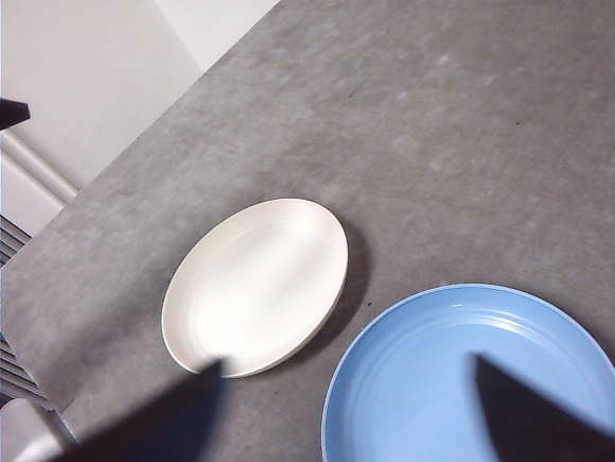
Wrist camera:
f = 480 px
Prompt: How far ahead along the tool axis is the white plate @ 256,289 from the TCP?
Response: 32.5 cm ahead.

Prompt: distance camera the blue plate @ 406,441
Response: Close to 33.7 cm.

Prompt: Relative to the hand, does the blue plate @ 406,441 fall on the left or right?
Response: Confirmed: right.

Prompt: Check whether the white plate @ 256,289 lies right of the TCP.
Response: No.

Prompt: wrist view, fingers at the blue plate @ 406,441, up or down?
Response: Looks like down.

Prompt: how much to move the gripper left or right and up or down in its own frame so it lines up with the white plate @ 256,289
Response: You'd move 9.1 cm to the left and 13.3 cm down.

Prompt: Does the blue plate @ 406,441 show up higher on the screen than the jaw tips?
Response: No.

